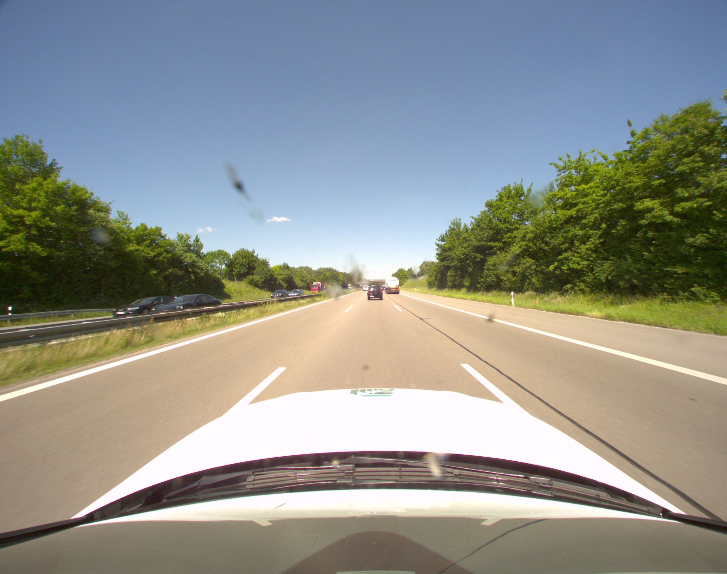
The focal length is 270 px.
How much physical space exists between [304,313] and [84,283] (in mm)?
27927

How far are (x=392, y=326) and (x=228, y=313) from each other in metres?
8.36

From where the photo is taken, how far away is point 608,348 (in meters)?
6.31

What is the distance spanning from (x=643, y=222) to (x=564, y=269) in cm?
677

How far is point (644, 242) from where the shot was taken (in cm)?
1457

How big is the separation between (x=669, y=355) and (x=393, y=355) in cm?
569

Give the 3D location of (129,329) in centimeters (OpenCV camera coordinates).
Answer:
(-694, 127, 790)

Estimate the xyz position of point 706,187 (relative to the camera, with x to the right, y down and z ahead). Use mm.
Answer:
(13845, -3985, 11155)

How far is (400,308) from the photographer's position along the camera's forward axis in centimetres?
1877

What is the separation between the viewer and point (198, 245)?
151 ft

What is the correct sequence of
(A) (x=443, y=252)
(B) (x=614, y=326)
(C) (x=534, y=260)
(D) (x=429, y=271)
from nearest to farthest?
(B) (x=614, y=326) → (C) (x=534, y=260) → (A) (x=443, y=252) → (D) (x=429, y=271)

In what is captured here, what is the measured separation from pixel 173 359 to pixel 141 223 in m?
44.0

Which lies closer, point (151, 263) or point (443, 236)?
point (151, 263)

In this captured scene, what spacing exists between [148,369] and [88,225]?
1375 inches

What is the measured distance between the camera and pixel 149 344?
25.1ft

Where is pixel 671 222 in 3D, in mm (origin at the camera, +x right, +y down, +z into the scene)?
(13914, -2835, 12513)

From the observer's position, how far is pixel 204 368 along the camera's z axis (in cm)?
524

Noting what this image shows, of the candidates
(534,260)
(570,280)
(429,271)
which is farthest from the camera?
(429,271)

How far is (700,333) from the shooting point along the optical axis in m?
8.03

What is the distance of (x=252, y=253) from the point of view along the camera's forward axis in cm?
7962

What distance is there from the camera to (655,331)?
834 centimetres

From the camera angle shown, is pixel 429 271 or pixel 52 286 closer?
pixel 52 286

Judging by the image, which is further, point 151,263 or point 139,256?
point 151,263
